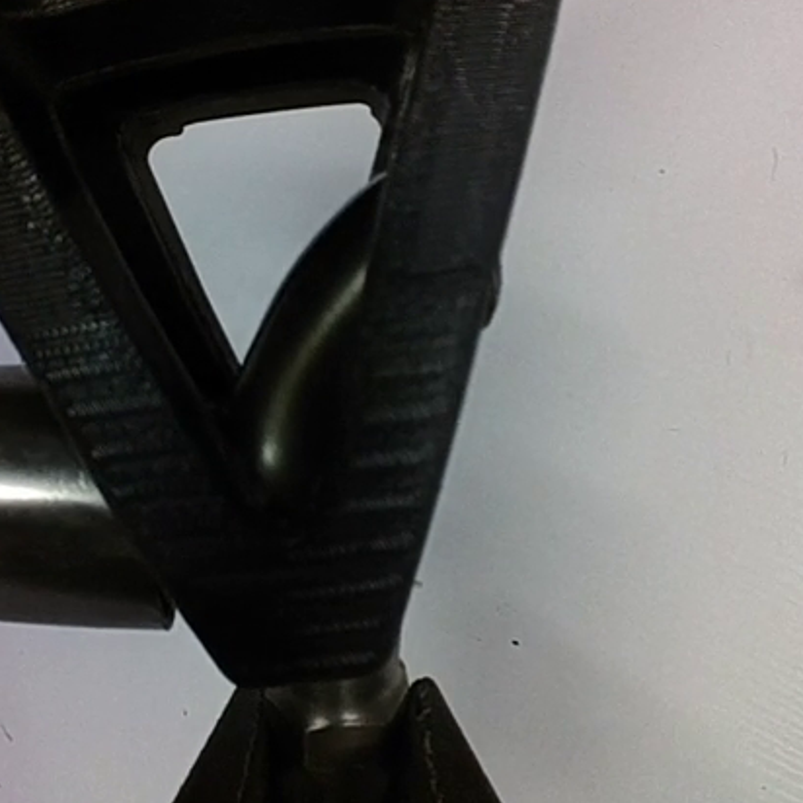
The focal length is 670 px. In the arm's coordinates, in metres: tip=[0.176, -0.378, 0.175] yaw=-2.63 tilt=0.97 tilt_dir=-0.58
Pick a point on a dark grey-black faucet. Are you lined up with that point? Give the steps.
Dark grey-black faucet: at (32, 523)
Where the gripper would land if lowered vertically: (601, 636)
Error right in the picture ≈ -0.009 m
Error up in the picture ≈ 0.022 m
Picture right, in the arm's axes = (cos(yaw), sin(yaw)) = (cos(-2.63), sin(-2.63)) = (-0.872, -0.490)
Picture up, in the arm's axes = (-sin(yaw), cos(yaw)) = (0.490, -0.872)
Move = error right × picture right + error up × picture up = -0.009 × (-0.872, -0.490) + 0.022 × (0.490, -0.872) = (0.019, -0.015) m
New position = tip + move = (0.176, -0.378) + (0.019, -0.015) = (0.195, -0.393) m
Distance to move = √(0.019² + (-0.015)²) = 0.024 m
Lined up (within 0.02 m)? 0.024 ≥ 0.02, so no
